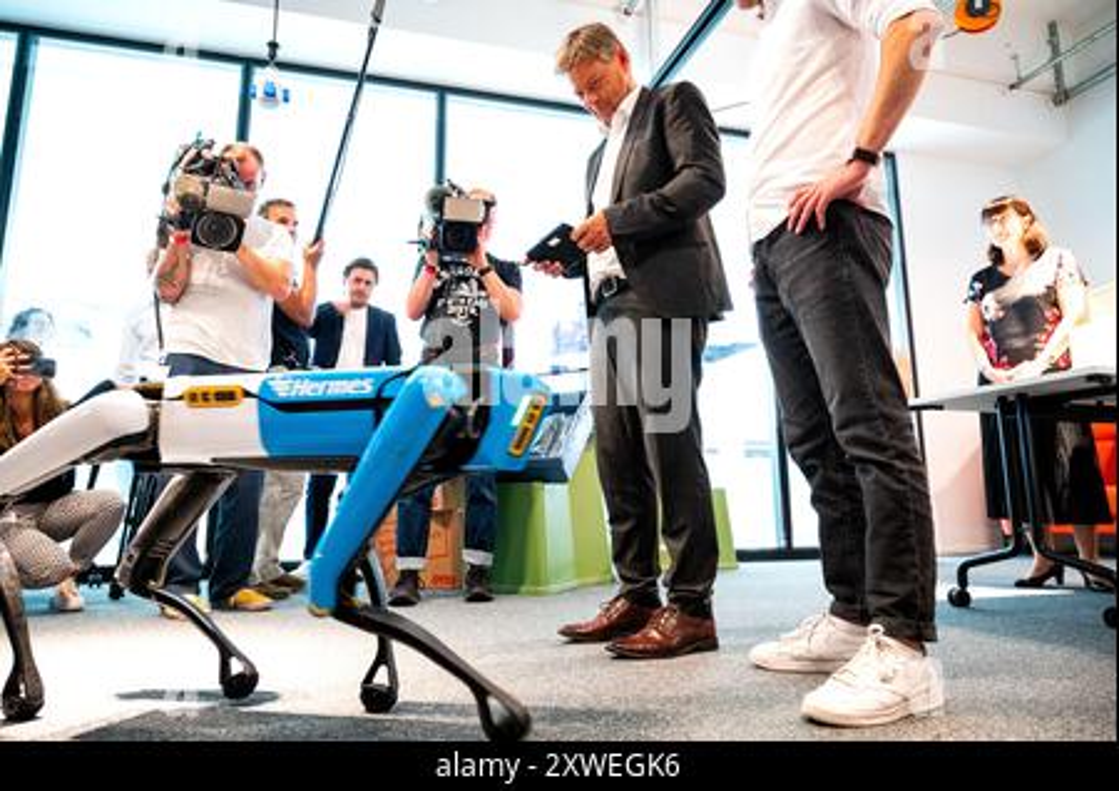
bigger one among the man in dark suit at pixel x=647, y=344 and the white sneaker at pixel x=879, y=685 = man in dark suit
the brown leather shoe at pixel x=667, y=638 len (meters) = 0.3
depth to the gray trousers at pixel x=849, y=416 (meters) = 2.0
